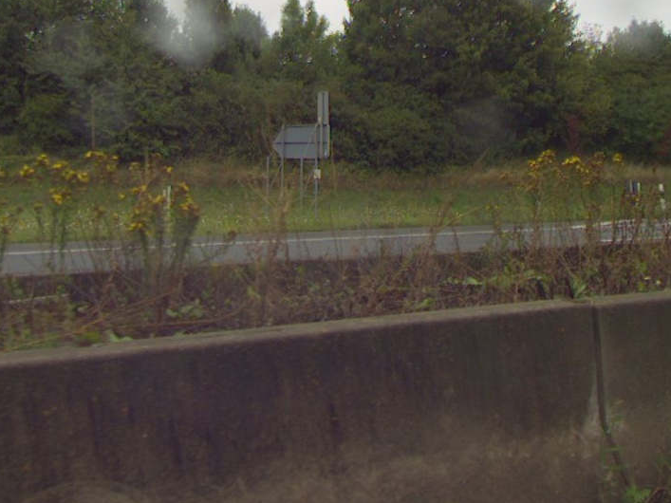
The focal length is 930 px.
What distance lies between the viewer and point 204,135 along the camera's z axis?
44531mm

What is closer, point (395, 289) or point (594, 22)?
point (395, 289)

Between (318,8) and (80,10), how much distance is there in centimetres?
1378

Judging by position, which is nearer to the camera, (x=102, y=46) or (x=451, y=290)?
(x=451, y=290)

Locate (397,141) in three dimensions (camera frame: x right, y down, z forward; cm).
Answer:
(281, -497, 4439)

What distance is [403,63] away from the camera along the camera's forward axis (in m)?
47.0

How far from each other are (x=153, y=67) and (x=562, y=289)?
42.0 metres

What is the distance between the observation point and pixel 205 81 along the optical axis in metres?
46.6

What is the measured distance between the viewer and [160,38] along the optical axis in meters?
47.7

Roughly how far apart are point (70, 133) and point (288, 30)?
1361cm

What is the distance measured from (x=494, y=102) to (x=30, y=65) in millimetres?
22817

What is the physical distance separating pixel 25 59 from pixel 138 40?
225 inches

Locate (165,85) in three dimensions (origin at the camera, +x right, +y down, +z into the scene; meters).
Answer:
(-8.07, -7.50, 43.27)

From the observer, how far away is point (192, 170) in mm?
42595

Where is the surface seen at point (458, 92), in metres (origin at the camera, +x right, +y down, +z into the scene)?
(6.20, -7.84, 48.39)

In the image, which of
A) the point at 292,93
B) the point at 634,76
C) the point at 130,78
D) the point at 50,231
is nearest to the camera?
the point at 50,231

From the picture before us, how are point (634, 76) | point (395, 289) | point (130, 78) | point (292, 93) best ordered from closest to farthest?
point (395, 289), point (130, 78), point (292, 93), point (634, 76)

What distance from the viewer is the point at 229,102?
44.2 m

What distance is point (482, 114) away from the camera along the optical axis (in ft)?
152

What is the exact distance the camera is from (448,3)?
1887 inches

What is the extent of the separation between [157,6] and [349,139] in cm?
1345

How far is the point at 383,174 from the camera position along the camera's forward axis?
44.3 meters

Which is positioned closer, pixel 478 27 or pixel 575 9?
pixel 478 27
